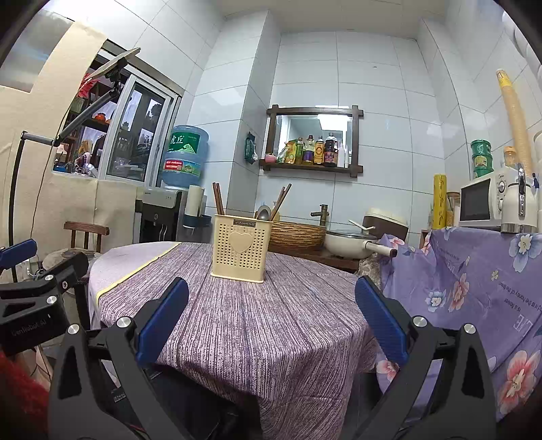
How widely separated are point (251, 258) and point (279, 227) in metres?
0.62

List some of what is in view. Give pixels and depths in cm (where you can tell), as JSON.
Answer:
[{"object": "flowered purple cloth", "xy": [474, 288]}, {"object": "microwave", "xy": [481, 203]}, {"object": "purple striped cloth", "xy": [257, 325], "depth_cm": 28.5}, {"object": "pan", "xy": [349, 242], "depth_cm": 94.6}, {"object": "metal spoon", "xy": [263, 213], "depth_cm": 53.8}]

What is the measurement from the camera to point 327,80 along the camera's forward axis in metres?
1.46

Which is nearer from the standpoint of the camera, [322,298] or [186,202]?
[322,298]

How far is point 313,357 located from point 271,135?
160.6 centimetres

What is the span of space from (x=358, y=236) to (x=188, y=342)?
0.91 meters

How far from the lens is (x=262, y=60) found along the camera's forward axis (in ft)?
4.49

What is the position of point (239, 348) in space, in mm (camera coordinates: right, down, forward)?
(-40, 160, 218)

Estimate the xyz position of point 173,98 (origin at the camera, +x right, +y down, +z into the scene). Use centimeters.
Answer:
(-72.4, -89.2, 123.6)

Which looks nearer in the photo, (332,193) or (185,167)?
(185,167)

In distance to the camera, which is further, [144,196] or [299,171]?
[299,171]

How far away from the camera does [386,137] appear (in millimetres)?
1310

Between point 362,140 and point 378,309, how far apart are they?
1.56m

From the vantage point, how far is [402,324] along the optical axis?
69 millimetres

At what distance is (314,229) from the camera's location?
1.10 meters

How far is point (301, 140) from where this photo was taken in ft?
4.81

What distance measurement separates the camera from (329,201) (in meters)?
1.45

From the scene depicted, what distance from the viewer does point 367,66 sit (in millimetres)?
1340
